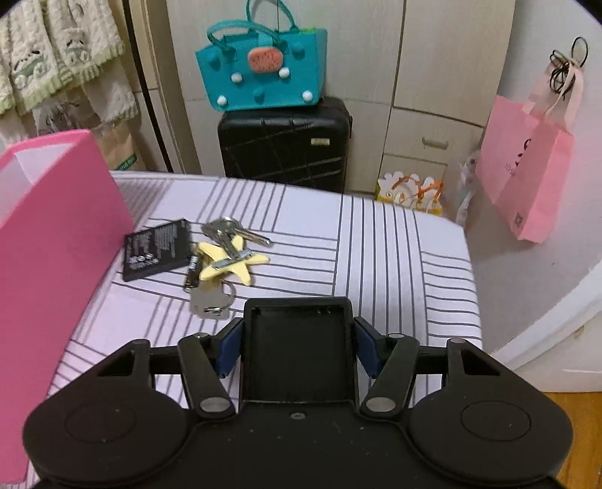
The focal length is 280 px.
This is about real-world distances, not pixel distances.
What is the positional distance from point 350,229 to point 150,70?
44.16 inches

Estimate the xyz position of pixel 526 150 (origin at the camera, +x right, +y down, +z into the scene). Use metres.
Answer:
(0.523, -0.253, 0.443)

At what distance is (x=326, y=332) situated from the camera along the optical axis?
12.9cm

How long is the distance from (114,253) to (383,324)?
9.25 inches

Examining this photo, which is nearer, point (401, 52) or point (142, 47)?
point (401, 52)

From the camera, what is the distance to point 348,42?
24.48 inches

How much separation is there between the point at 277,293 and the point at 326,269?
43 mm

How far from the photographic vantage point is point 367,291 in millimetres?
205

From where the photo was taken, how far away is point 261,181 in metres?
0.798

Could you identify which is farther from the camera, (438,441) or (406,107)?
(406,107)

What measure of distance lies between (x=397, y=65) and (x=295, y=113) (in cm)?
36.4

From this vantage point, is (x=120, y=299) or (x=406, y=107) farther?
(x=406, y=107)

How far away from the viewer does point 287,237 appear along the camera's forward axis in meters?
0.236

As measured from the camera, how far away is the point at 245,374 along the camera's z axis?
115mm

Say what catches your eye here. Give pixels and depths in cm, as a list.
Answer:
- black suitcase [285,143]: 69.7 cm
- black back cover [298,345]: 12.6 cm
- teal bag [263,71]: 56.3 cm
- black battery [158,248]: 21.9 cm
- striped table [376,256]: 22.5 cm
- pink paper bag [527,169]: 43.3 cm

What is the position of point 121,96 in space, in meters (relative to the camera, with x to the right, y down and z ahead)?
(-0.722, -0.675, 0.838)

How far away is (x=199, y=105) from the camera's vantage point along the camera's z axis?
83.8 cm

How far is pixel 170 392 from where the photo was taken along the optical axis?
0.155 meters
